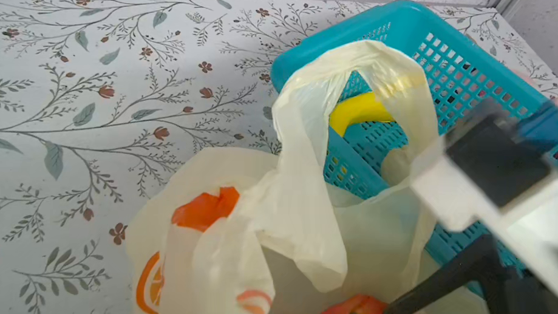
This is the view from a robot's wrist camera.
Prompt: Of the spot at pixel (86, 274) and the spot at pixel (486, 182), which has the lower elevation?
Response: The spot at pixel (86, 274).

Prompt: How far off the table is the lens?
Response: 33.5 cm.

